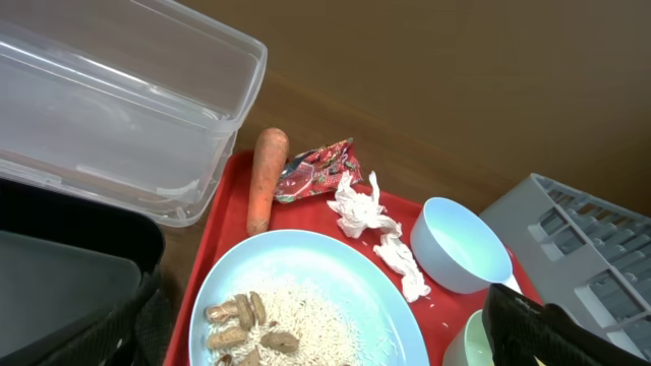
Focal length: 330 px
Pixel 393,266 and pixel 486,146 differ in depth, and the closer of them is pixel 393,266.
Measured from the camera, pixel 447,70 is 58 cm away.
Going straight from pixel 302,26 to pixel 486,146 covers 44 cm.
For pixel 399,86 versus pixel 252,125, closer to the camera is pixel 252,125.
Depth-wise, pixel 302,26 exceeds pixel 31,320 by 35 cm.
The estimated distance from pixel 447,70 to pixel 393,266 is 40 cm.
